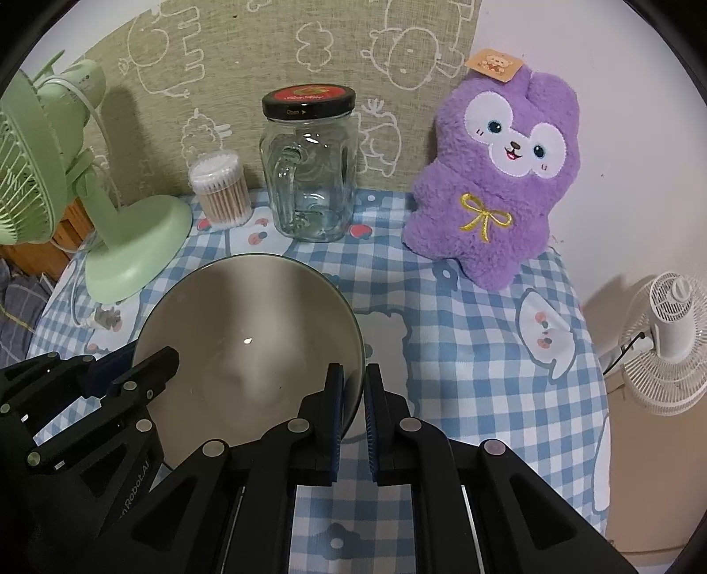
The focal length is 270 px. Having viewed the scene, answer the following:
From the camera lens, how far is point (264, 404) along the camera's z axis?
15.8 cm

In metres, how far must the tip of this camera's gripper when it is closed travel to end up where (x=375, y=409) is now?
0.043

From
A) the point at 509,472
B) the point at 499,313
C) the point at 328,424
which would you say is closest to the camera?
the point at 509,472

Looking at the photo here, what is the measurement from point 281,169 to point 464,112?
5.97 inches

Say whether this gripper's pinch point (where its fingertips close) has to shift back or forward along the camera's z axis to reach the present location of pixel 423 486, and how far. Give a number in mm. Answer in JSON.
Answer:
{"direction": "back", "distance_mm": 76}

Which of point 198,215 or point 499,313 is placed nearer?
point 499,313

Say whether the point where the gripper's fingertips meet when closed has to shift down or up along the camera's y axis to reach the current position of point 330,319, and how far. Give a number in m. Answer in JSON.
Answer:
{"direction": "up", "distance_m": 0.028}

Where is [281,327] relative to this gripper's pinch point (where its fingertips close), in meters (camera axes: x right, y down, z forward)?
(-0.044, -0.022, 0.033)

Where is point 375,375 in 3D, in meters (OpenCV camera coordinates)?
(0.010, 0.029, 0.109)

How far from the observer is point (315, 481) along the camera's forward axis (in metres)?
0.066

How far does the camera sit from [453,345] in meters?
0.203

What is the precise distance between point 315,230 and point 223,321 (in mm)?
123

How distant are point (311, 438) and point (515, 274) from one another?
0.237 metres

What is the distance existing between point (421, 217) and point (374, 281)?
0.071 meters

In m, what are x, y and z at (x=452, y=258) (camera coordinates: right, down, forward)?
(0.097, -0.044, 0.246)

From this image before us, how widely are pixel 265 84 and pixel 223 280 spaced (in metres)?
0.209

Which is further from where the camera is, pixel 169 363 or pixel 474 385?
pixel 474 385

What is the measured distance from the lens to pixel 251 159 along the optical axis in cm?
27.1

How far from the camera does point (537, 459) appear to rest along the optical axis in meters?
0.151

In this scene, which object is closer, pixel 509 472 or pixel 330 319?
pixel 509 472

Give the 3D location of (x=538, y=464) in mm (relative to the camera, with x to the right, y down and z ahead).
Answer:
(147, 126, 148)

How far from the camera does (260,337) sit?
0.541 ft

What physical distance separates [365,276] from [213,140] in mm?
242

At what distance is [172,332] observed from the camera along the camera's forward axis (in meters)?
0.136

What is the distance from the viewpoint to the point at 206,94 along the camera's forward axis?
19.5 centimetres

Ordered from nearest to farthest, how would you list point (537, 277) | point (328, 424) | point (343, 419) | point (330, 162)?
point (328, 424) → point (343, 419) → point (330, 162) → point (537, 277)

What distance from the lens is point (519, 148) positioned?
0.494 ft
